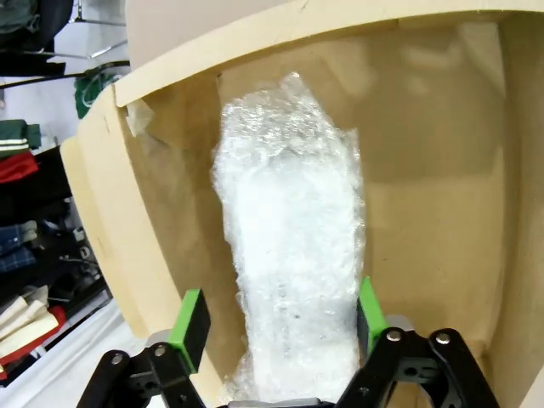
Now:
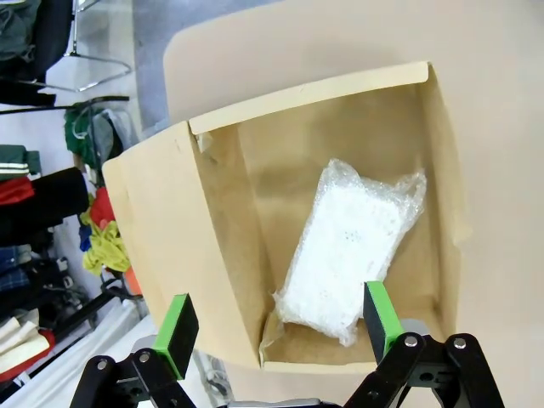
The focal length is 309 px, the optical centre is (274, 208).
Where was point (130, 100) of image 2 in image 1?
hidden
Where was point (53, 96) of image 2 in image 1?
[63, 64]
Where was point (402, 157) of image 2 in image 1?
[475, 143]
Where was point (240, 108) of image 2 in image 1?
[181, 51]
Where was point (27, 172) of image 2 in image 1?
[27, 148]
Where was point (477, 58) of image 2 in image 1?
out of view
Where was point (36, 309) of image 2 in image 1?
[45, 286]
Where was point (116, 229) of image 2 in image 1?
hidden
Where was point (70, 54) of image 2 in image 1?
[76, 20]
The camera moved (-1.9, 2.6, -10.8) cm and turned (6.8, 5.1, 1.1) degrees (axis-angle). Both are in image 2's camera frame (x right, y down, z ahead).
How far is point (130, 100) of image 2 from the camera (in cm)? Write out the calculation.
Same point in image 1: hidden, so can't triangulate
Depth by eye ≈ 139.0 cm
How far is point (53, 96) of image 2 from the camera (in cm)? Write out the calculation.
Same point in image 1: (63, 64)
Lens distortion: too large to triangulate
Depth by eye ≈ 131.2 cm
